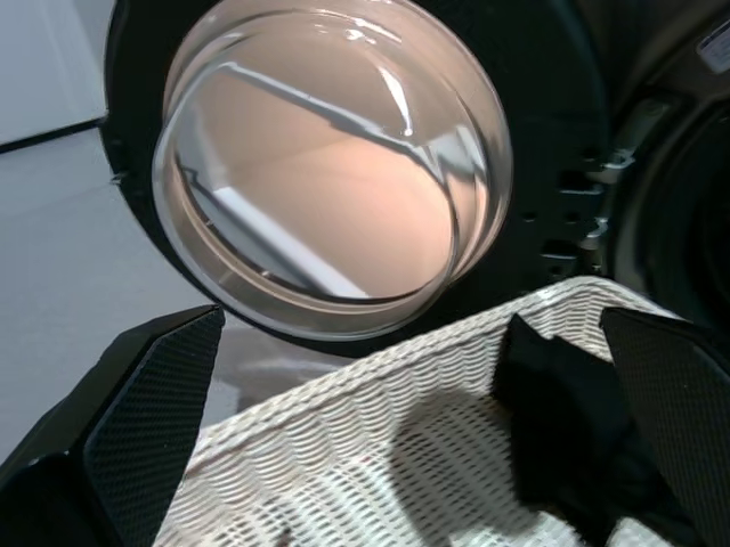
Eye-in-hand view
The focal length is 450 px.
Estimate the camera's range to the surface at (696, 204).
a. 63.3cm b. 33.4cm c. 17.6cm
b.

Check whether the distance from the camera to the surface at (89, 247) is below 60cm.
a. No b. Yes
a.

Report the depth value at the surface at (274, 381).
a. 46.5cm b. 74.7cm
b.

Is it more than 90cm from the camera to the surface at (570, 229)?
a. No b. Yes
a.

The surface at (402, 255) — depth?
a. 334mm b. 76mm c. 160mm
a.

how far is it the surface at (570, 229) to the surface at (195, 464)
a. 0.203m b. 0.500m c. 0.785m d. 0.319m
d.

